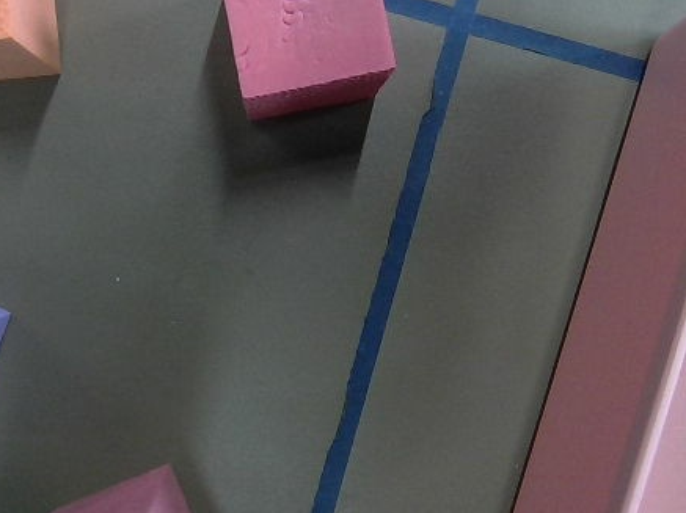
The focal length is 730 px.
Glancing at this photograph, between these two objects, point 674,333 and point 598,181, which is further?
point 598,181

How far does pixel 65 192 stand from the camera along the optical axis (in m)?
0.323

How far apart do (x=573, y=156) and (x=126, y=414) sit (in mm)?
237

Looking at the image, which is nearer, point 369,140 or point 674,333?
point 674,333

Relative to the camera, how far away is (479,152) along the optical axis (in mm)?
338

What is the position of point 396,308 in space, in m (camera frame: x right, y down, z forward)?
(0.024, 0.024, 0.338)

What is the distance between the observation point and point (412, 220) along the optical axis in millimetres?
337

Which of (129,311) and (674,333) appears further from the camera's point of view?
(129,311)

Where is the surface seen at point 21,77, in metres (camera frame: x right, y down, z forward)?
(-0.146, -0.081, 0.317)

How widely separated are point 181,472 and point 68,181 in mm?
144

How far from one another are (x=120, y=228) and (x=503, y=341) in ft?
0.601

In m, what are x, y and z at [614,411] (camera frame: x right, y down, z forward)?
(0.097, 0.056, 0.272)

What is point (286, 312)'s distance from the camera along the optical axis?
1.095 ft

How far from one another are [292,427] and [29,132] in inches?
7.14

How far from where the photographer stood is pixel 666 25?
0.343m

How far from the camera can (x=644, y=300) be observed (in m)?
0.276

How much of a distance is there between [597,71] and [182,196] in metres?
0.199

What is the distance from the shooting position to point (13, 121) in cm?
31.9

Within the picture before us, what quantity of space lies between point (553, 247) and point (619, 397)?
0.089 metres

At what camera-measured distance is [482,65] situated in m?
0.336

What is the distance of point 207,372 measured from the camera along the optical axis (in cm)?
33.2
